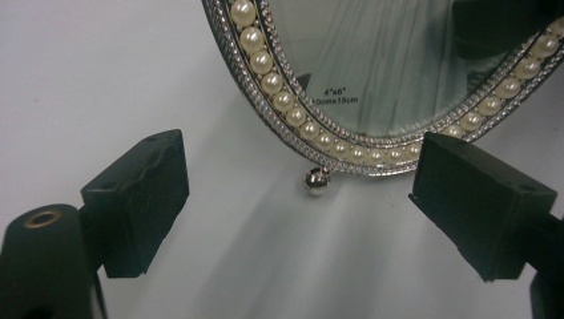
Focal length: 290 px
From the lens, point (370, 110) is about 10.9 cm away.
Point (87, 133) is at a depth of 15.8 cm.
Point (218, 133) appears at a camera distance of 15.4 cm.
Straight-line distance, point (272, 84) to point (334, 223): 6.8 cm.
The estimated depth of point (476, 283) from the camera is 11.0 cm.
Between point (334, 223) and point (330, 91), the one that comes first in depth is point (330, 91).
